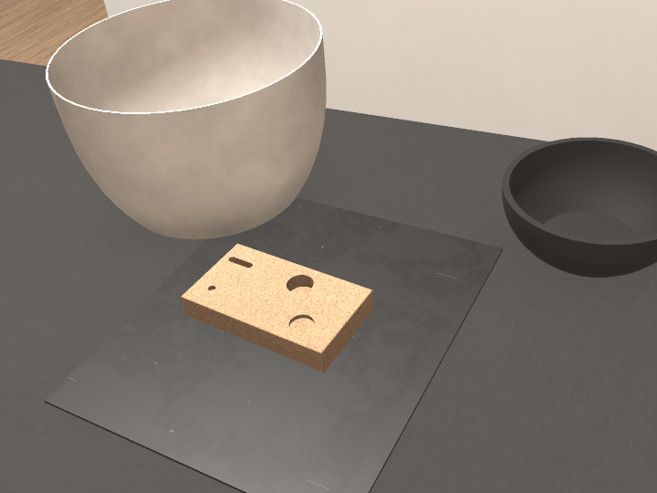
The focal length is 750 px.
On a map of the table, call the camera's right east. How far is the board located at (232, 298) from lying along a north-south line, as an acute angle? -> Approximately 54 deg.
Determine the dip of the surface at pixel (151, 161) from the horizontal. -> Approximately 86 deg.
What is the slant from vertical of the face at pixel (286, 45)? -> Approximately 5 deg.
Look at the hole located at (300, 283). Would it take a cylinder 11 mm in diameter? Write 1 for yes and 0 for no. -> 1
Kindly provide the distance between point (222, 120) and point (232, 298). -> Approximately 119 mm.
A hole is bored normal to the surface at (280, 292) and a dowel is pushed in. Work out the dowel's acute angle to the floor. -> Approximately 90 deg.
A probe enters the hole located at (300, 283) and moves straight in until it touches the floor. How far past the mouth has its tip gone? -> Approximately 11 mm.
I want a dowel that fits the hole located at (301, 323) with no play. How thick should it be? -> Approximately 17 mm.
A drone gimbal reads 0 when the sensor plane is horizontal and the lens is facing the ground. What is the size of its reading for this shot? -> Approximately 51 deg.
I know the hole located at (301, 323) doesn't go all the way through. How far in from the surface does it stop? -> Approximately 3 mm.
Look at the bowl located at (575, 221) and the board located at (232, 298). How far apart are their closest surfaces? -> Approximately 105 mm.
